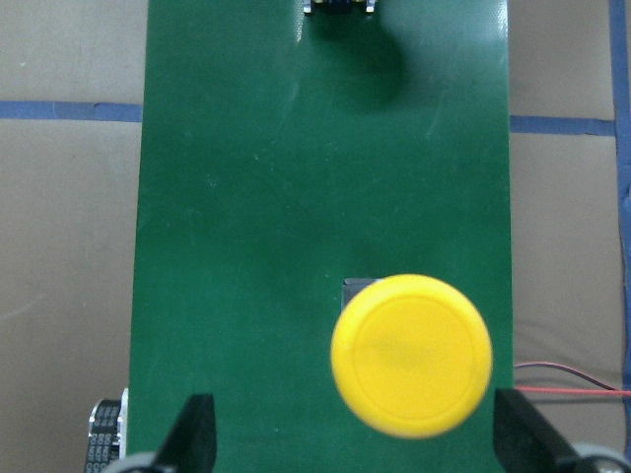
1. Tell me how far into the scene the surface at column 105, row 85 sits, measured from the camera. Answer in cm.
25.7 cm from the camera.
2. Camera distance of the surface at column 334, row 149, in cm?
The surface at column 334, row 149 sits about 18.2 cm away.
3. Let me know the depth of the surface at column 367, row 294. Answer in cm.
Roughly 14.2 cm.
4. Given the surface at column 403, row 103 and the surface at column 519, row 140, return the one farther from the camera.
The surface at column 519, row 140 is the more distant one.
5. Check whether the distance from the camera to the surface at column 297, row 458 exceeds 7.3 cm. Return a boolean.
true
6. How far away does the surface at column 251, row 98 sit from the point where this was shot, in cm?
Roughly 18.3 cm from the viewpoint.
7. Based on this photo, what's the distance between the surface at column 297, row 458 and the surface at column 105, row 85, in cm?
Close to 21.9 cm.
